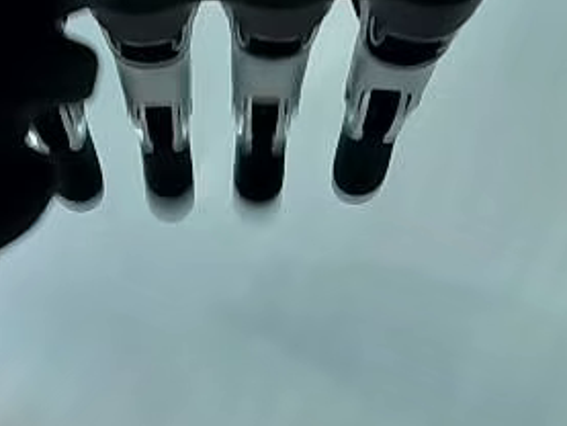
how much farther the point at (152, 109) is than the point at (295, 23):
41 mm
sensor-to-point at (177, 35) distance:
136 mm
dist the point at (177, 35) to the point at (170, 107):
33 mm
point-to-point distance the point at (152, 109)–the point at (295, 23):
55 mm
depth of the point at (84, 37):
245 mm
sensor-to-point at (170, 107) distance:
167 mm
